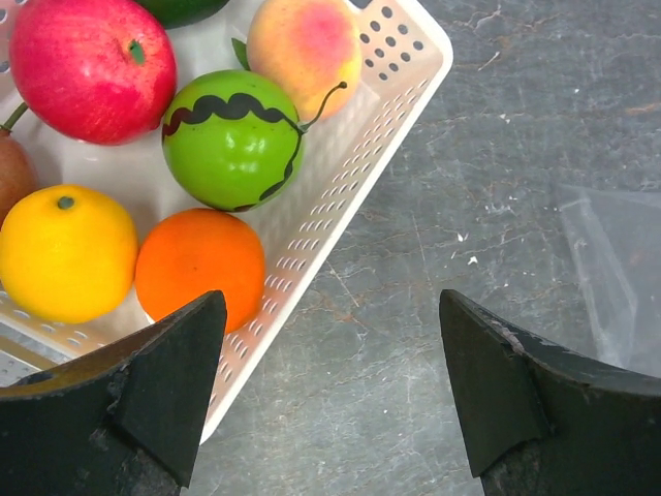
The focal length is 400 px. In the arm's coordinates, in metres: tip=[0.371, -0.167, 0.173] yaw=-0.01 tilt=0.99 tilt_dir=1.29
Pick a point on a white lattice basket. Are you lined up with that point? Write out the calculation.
White lattice basket: pixel (346, 186)
Going straight down, the gripper lands at: (271, 289)
Gap right in the image ≈ 0.050 m
Gap up in the image ≈ 0.066 m
Image right, in the arm's axes = (cos(yaw), sin(yaw)) = (cos(-0.01), sin(-0.01)) = (1.000, -0.010)
Image up, in the arm's axes = (-sin(yaw), cos(yaw)) = (0.010, 1.000)
Move = gap right × image right + gap up × image up = 0.050 × (1.000, -0.010) + 0.066 × (0.010, 1.000) = (0.051, 0.066) m
Target = tip + move = (0.371, -0.167) + (0.051, 0.066) = (0.422, -0.101) m
Length of the move = √(0.051² + 0.066²) = 0.083 m
Lined up (within 0.02 m)? 0.083 ≥ 0.02, so no
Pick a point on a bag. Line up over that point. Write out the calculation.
Bag: pixel (615, 274)
Going straight down, the gripper lands at: (271, 289)
Gap right in the image ≈ 0.397 m
Gap up in the image ≈ 0.003 m
Image right, in the arm's axes = (cos(yaw), sin(yaw)) = (cos(-0.01), sin(-0.01)) = (1.000, -0.010)
Image up, in the arm's axes = (-sin(yaw), cos(yaw)) = (0.010, 1.000)
Move = gap right × image right + gap up × image up = 0.397 × (1.000, -0.010) + 0.003 × (0.010, 1.000) = (0.397, -0.001) m
Target = tip + move = (0.371, -0.167) + (0.397, -0.001) = (0.768, -0.168) m
Length of the move = √(0.397² + (-0.001)²) = 0.397 m
Lined up already (within 0.02 m)? 0.397 ≥ 0.02, so no
